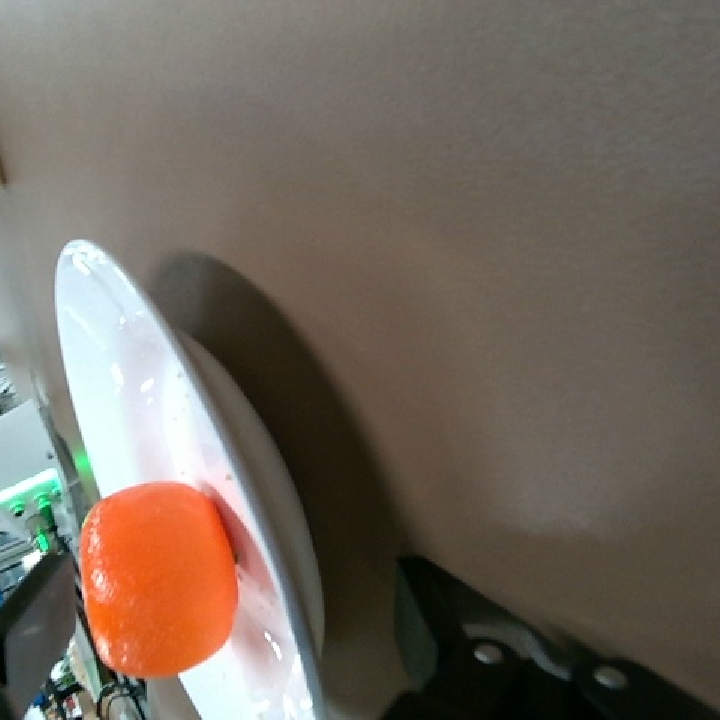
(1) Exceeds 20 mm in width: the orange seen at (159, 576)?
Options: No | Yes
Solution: Yes
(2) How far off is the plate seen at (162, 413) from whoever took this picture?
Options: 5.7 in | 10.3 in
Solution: 10.3 in
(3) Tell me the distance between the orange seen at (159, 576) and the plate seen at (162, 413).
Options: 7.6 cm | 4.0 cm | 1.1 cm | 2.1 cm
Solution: 7.6 cm
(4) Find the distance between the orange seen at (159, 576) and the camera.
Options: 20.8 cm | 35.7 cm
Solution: 20.8 cm
